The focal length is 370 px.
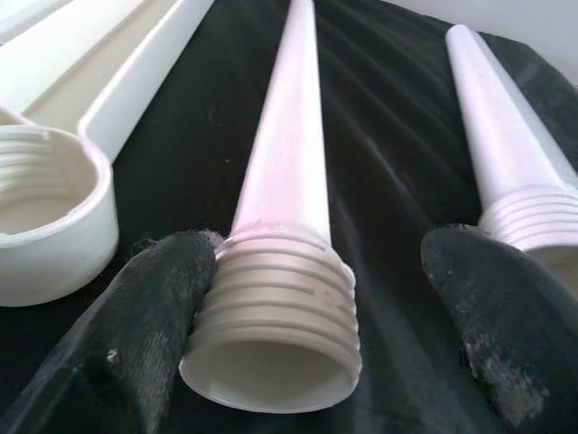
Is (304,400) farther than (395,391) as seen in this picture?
No

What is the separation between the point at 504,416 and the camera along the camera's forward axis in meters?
0.066

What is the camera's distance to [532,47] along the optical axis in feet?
1.649

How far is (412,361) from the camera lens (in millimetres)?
140

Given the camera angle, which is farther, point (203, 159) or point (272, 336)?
point (203, 159)

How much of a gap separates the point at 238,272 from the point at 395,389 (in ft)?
0.263

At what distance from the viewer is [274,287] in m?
0.090

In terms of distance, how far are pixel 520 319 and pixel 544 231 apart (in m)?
0.112

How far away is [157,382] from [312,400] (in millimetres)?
45

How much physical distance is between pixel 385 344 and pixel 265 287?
76mm

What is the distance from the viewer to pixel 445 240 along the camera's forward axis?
9.3 centimetres

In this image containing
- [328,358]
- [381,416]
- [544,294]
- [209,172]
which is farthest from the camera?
[209,172]

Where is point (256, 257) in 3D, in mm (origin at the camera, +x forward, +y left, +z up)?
(99, 8, -12)

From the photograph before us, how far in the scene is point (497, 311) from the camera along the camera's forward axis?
69 millimetres

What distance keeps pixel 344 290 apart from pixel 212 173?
0.113 m

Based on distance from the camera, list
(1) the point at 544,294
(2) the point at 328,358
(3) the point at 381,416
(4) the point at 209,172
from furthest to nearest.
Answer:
1. (4) the point at 209,172
2. (3) the point at 381,416
3. (2) the point at 328,358
4. (1) the point at 544,294

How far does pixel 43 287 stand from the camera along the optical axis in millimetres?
116

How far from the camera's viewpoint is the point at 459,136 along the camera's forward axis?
10.86 inches

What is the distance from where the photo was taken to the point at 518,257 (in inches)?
2.89

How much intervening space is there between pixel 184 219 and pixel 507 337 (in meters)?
0.130

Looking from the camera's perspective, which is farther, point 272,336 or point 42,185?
point 42,185

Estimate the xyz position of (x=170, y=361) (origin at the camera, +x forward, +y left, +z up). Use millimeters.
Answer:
(70, 22, -29)

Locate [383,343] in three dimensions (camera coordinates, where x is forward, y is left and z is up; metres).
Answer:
(0.143, -0.038, -0.052)
